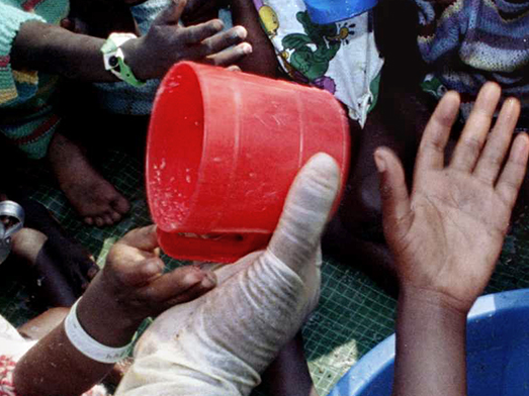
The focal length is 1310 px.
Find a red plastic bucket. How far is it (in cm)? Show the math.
Location: (232, 157)
Edge pixels: (157, 230), (303, 85)
Span in pixels = sqrt((303 - 157)^2 + (230 - 85)^2) = 206 px
True span: about 12.8 cm
Distance from the camera = focal length * true span / span in pixels = 1310 * 12.8 / 206 = 81.4 cm
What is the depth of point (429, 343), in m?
0.85
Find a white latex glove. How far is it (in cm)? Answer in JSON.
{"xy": [229, 324], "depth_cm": 75.2}
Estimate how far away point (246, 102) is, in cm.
80.0
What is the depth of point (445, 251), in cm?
88.1
